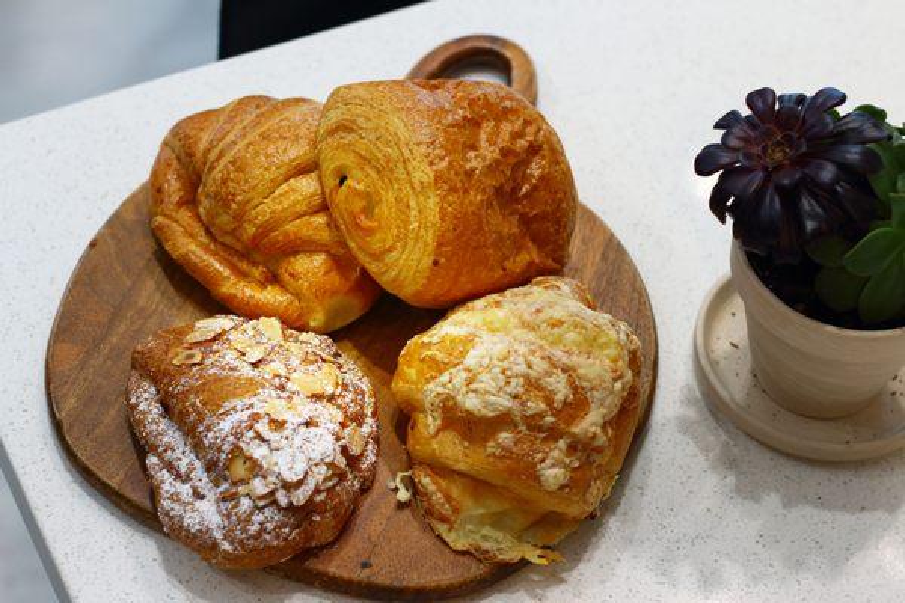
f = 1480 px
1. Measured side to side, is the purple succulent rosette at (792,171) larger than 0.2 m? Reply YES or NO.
NO
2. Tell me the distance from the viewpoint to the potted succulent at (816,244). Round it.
Around 0.59 m
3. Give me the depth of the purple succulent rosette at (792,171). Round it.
Around 0.58 m
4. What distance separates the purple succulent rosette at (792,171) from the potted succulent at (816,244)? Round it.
Around 0.03 m
